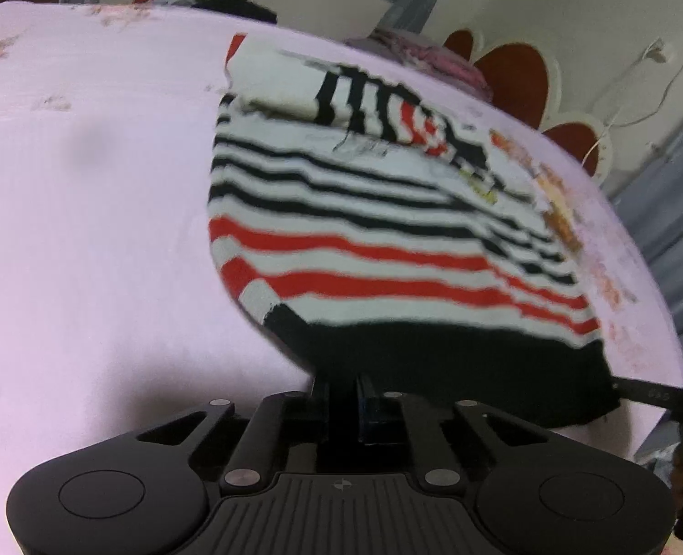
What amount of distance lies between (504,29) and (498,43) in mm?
111

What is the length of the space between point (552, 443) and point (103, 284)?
19.4 cm

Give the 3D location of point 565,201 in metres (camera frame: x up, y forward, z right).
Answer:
(0.174, 0.609, 0.486)

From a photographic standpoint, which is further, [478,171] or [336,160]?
[478,171]

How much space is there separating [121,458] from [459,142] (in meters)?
0.511

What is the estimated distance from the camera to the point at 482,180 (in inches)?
16.34

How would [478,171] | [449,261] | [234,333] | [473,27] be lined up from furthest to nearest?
1. [473,27]
2. [478,171]
3. [449,261]
4. [234,333]

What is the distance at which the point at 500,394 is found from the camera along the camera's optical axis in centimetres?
20.5

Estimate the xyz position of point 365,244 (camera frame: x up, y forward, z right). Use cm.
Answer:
(2.3, 24.1, 1.7)

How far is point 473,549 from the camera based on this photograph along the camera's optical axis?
38mm

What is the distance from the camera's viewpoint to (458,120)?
551 mm

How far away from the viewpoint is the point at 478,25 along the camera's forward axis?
1.504m

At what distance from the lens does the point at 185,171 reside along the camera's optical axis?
8.34 inches

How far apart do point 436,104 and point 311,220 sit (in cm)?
47.3

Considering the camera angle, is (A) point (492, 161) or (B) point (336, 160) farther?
(A) point (492, 161)

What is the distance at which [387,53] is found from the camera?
46.66 inches

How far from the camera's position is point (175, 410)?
0.128 meters

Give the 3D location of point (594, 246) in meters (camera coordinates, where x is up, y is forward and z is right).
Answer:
(0.072, 0.547, 0.512)

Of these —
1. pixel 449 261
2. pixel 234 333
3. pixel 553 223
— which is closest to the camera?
pixel 234 333

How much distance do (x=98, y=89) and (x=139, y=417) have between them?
0.305 meters

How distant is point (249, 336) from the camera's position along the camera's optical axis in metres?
0.164

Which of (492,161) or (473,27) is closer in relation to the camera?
(492,161)

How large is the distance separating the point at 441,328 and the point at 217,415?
0.557ft
